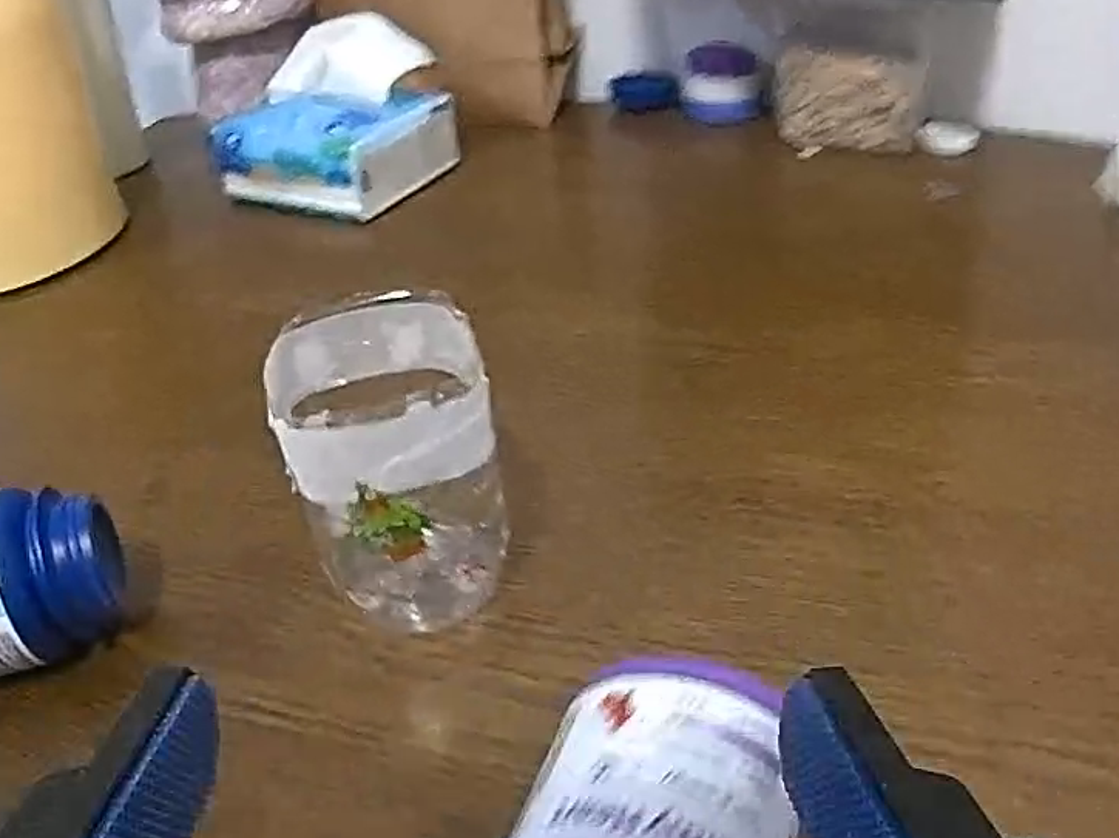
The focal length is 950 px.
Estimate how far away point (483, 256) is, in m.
0.52
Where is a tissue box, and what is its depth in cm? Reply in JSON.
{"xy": [312, 153], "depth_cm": 56.7}
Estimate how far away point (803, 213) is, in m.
0.53
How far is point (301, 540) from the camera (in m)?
0.35
